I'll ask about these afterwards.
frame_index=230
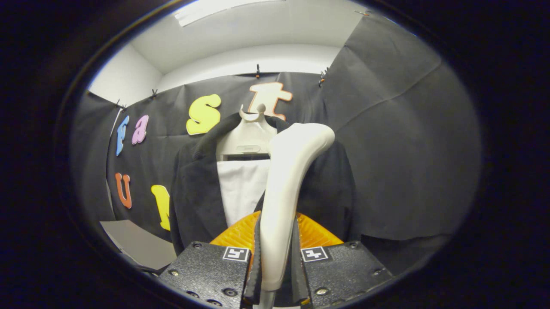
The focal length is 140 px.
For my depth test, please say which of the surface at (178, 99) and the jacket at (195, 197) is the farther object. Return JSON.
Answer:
{"result": "surface at (178, 99)"}
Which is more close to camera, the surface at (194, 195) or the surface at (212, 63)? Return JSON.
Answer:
{"result": "surface at (194, 195)"}
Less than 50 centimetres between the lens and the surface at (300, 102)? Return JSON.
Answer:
{"result": false}
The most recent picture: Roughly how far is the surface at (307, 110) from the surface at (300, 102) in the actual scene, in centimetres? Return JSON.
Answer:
{"result_cm": 5.2}
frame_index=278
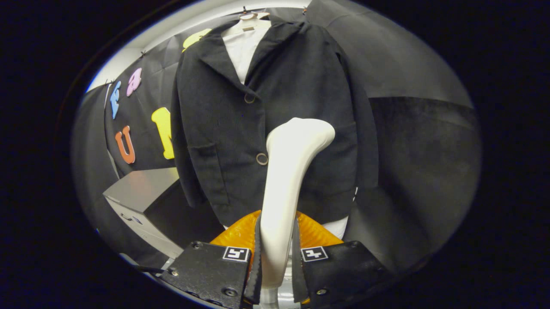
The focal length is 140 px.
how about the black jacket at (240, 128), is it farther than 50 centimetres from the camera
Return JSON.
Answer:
{"result": false}
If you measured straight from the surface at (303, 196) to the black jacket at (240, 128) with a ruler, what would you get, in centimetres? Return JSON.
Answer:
{"result_cm": 18.7}
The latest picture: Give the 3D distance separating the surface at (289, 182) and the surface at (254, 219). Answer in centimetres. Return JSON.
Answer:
{"result_cm": 5.4}
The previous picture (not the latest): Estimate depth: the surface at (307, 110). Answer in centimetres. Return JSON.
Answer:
{"result_cm": 59.8}
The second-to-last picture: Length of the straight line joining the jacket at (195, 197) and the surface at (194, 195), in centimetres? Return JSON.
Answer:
{"result_cm": 0.5}
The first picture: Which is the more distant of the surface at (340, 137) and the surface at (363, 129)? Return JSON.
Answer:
{"result": "surface at (340, 137)"}
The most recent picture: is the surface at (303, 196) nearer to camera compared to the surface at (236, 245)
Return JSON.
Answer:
{"result": false}
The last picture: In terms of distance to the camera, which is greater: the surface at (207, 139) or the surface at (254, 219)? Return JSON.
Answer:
{"result": "surface at (207, 139)"}
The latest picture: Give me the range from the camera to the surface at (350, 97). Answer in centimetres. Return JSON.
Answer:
{"result_cm": 20.7}
